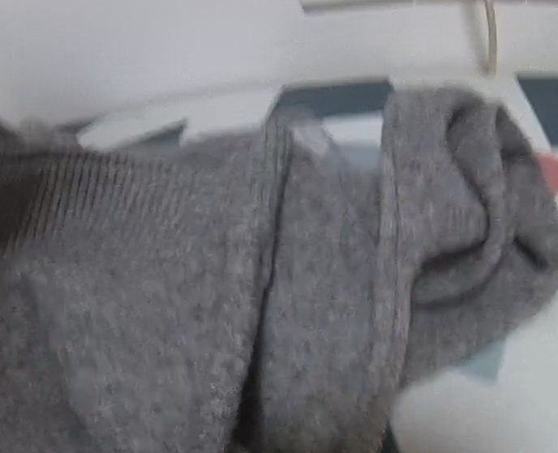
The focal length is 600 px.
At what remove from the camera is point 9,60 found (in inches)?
20.36

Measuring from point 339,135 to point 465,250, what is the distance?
0.184 meters

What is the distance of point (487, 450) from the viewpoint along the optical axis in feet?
0.612

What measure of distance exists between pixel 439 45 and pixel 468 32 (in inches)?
1.00

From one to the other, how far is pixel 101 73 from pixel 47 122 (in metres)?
0.082

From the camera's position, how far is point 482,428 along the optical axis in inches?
7.66

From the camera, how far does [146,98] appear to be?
1.714 ft

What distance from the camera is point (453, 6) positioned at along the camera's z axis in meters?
0.430

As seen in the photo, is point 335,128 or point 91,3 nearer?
point 335,128

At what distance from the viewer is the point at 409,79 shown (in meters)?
0.455

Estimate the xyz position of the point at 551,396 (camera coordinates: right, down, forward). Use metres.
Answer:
(0.100, 0.056, 0.199)

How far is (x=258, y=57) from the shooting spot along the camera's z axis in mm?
484

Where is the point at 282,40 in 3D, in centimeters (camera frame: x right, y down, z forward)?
(0.6, -15.0, 47.3)

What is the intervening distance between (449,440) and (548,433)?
3.6cm

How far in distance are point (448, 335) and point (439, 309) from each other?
0.035ft

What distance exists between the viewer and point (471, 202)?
0.738ft

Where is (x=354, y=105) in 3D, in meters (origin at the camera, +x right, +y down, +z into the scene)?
(0.055, -0.087, 0.429)

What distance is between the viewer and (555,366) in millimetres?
210

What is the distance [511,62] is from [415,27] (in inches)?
3.06
